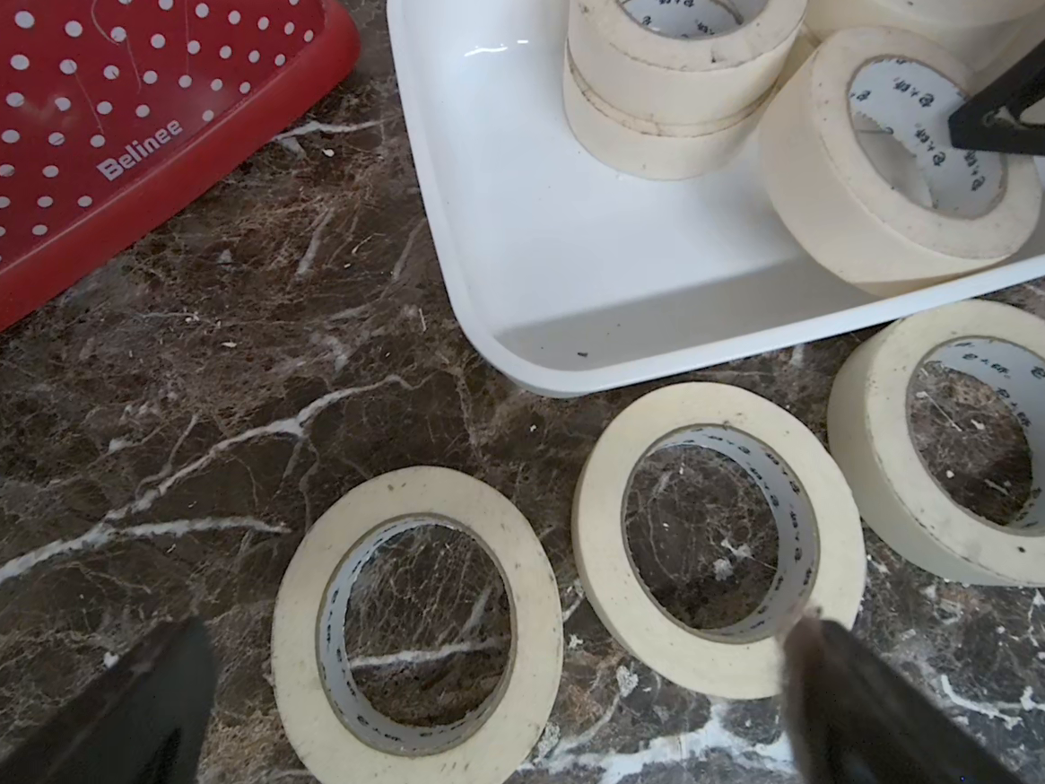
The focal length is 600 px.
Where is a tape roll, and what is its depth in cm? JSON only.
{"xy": [410, 773], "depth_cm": 22.1}
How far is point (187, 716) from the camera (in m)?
0.09
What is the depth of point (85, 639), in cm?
27.4
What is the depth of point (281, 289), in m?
0.33
